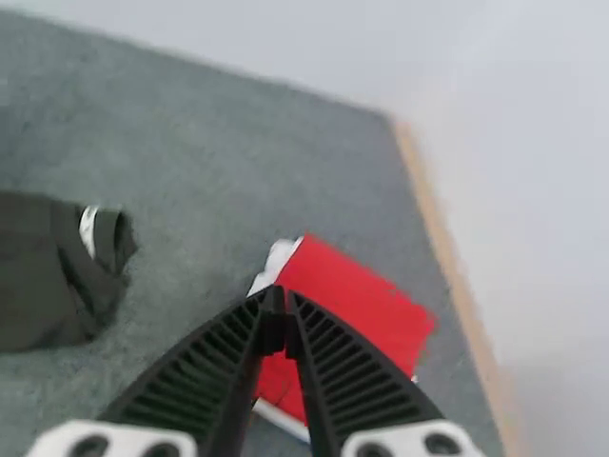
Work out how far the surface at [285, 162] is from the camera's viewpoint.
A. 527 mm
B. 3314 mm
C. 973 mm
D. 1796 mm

A

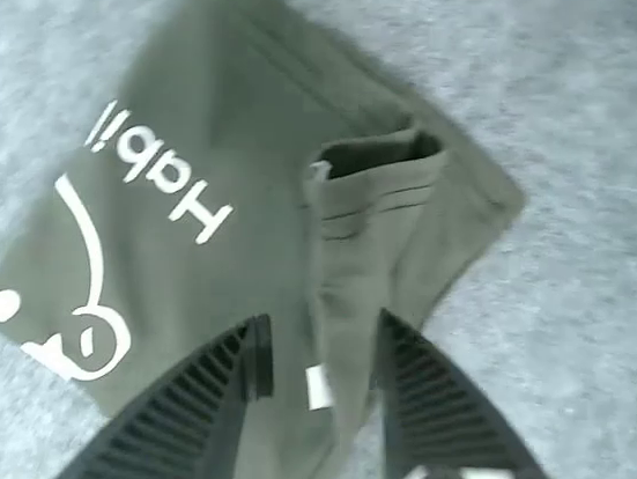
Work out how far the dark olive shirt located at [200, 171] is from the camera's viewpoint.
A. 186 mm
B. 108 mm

A

